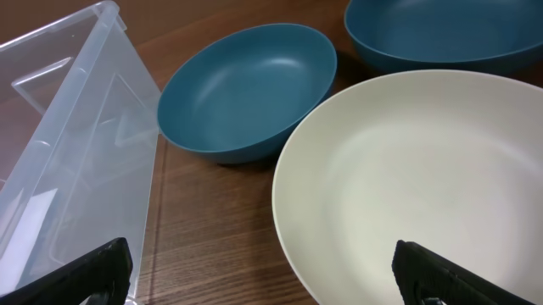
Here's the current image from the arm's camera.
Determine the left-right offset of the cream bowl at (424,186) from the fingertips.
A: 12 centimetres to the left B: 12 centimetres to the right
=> B: 12 centimetres to the right
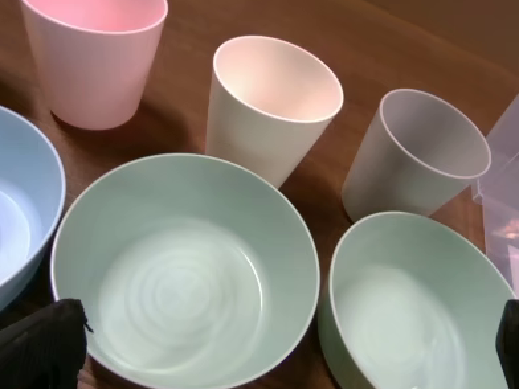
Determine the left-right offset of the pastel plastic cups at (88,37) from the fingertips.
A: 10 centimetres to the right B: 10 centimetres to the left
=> B: 10 centimetres to the left
